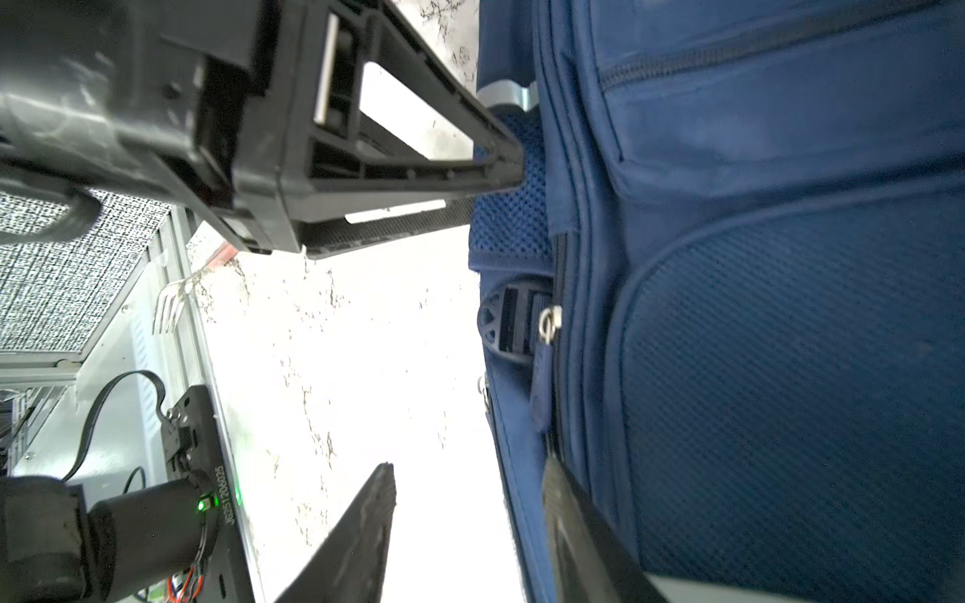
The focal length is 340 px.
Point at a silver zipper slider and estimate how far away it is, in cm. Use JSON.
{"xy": [551, 317], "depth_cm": 13.0}
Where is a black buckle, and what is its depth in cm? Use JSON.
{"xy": [507, 319], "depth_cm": 14.1}
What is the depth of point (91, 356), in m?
0.46
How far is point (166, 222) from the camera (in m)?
0.41
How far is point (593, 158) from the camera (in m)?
0.12
